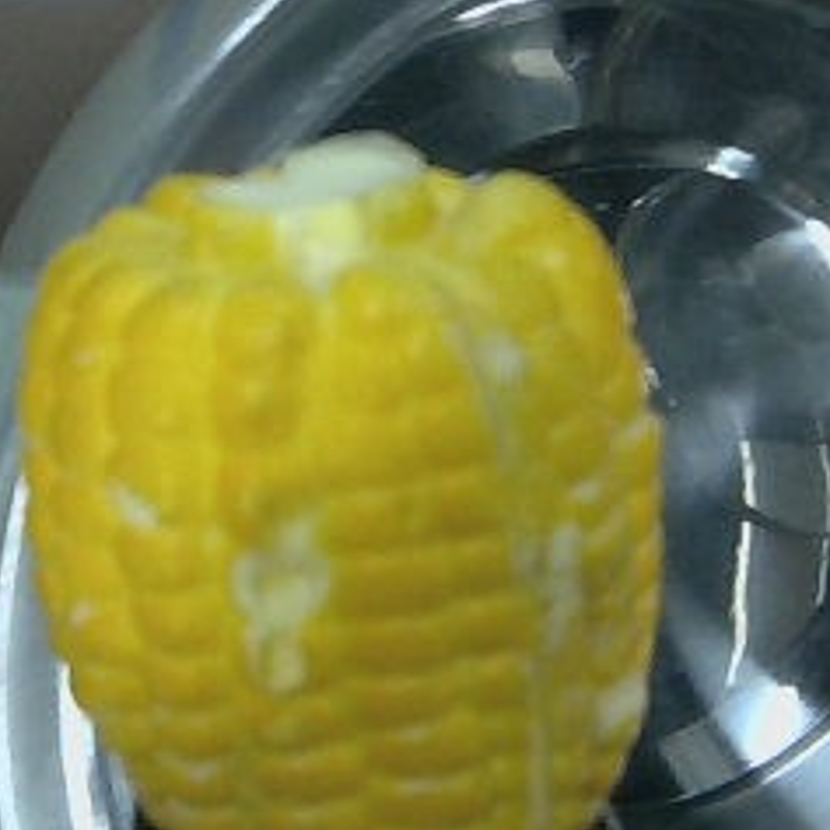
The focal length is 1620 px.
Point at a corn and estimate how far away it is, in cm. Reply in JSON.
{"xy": [344, 436], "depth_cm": 11.1}
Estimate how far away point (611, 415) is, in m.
0.120
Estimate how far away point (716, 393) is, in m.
0.311
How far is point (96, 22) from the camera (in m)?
0.322
